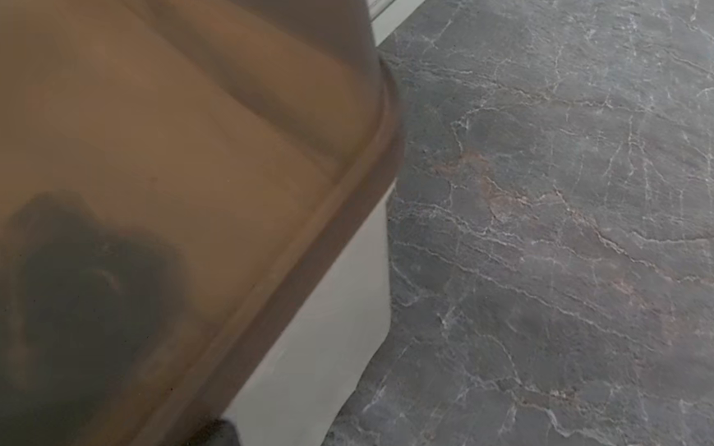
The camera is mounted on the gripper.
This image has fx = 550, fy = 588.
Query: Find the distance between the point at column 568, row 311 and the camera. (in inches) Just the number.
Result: 9.4
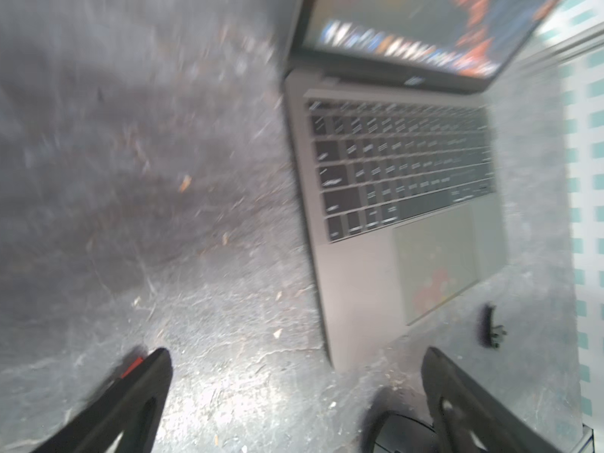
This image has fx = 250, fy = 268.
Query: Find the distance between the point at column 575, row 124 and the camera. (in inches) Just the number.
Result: 22.0
